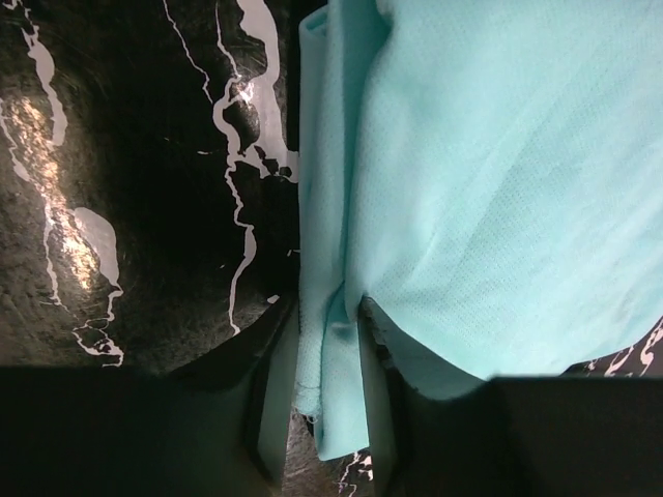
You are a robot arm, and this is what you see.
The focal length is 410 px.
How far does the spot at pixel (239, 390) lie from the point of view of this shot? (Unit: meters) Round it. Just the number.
0.06
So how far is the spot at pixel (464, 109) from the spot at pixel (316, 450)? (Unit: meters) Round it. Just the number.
0.17
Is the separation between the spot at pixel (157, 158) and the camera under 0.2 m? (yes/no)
yes
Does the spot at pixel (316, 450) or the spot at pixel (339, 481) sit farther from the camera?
spot at pixel (339, 481)
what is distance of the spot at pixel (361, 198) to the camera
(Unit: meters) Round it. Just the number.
0.12
